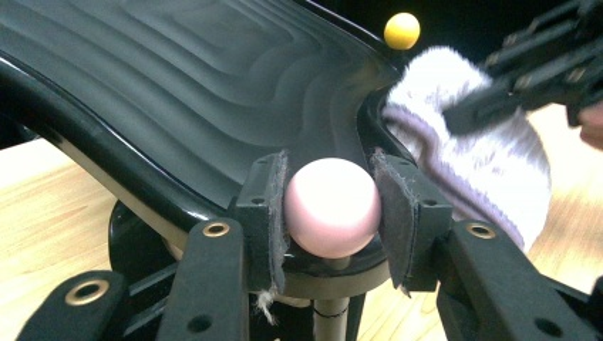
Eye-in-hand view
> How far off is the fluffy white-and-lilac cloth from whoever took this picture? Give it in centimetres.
19.3
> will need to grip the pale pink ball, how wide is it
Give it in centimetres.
2.9
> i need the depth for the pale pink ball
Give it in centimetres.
8.9
